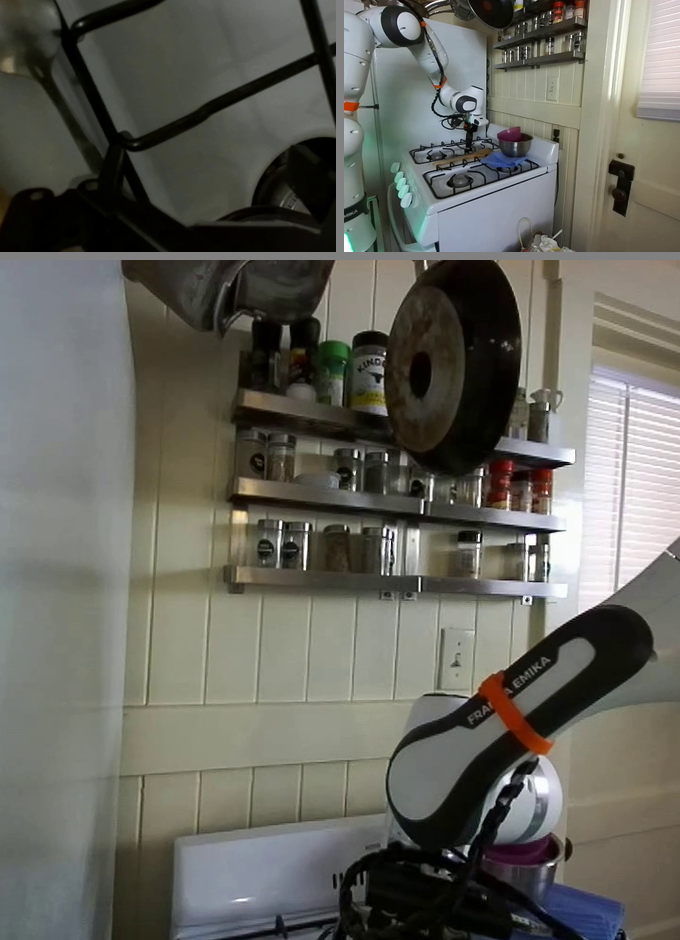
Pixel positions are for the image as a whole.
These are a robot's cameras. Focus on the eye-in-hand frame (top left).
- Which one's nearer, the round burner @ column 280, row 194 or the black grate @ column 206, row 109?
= black grate
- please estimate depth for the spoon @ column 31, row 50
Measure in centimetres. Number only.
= 13
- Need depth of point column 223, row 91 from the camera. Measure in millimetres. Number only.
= 204
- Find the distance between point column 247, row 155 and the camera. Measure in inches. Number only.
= 9
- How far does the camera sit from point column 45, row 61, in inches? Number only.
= 5
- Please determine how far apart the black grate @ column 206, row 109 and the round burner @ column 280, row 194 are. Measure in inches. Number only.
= 4
